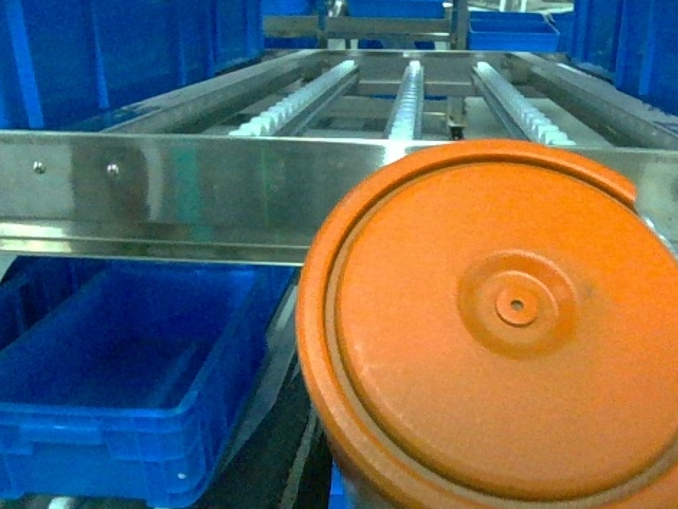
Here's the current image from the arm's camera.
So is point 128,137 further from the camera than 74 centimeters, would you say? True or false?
false
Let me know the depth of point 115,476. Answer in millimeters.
roughly 784 millimeters
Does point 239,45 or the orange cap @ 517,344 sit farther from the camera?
point 239,45
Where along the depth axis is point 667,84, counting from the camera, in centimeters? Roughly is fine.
roughly 61 centimeters
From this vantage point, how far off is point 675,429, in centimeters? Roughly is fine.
roughly 6 centimeters
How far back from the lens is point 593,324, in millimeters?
roughly 62 millimeters
